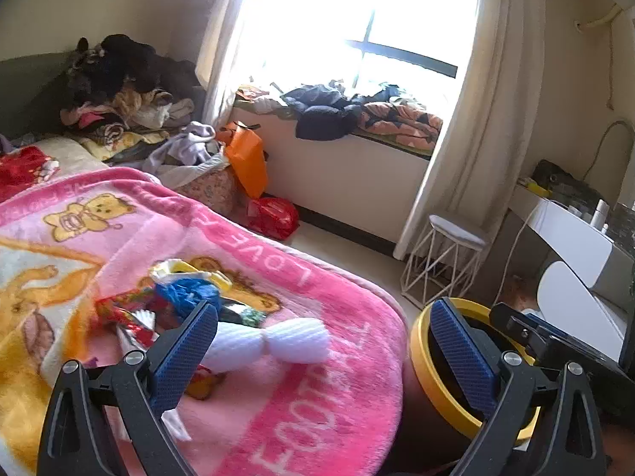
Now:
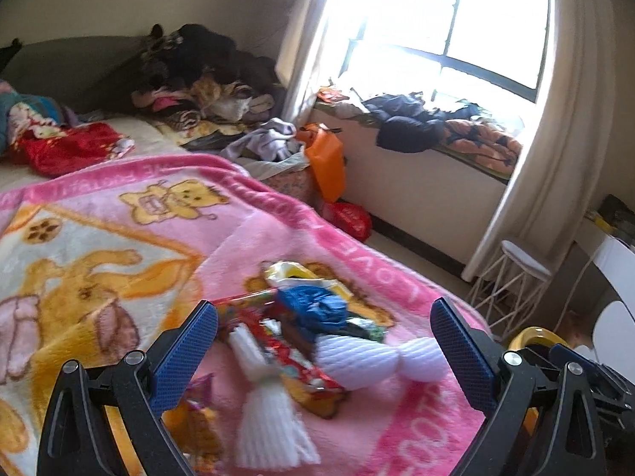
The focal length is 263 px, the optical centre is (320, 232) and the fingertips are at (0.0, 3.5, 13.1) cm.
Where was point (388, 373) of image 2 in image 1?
[255, 355]
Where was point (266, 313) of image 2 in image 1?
[148, 306]
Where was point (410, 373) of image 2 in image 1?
[280, 354]
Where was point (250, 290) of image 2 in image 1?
[138, 287]
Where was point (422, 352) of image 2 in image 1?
[290, 333]
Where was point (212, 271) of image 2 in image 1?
[108, 274]
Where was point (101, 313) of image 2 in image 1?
[26, 321]
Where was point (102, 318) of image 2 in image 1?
[27, 325]
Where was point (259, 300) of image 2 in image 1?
[140, 295]
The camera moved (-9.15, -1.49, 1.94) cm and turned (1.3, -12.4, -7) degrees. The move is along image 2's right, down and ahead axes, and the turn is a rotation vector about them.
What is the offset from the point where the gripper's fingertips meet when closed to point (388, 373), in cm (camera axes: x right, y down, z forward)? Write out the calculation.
Same point in image 1: (255, 355)
Lens distortion: too large to triangulate
Estimated depth ≈ 21.8 cm
Right of the camera ≈ 6.5 cm
Down from the camera ≈ 13.4 cm
From the fingertips = (right, down, depth) - fingertips = (6.5, 13.4, 21.8) - (0.0, 3.5, 13.1) = (6.5, 9.9, 8.7) cm
Would the fingertips close on that exact spot? no
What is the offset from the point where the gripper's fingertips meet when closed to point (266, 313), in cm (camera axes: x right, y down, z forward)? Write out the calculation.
Same point in image 1: (148, 306)
Lens distortion: too large to triangulate
Estimated depth ≈ 25.9 cm
Right of the camera ≈ -5.6 cm
Down from the camera ≈ 8.4 cm
From the fingertips = (right, down, depth) - fingertips = (-5.6, 8.4, 25.9) - (0.0, 3.5, 13.1) = (-5.6, 4.9, 12.8) cm
Would the fingertips close on that exact spot? no
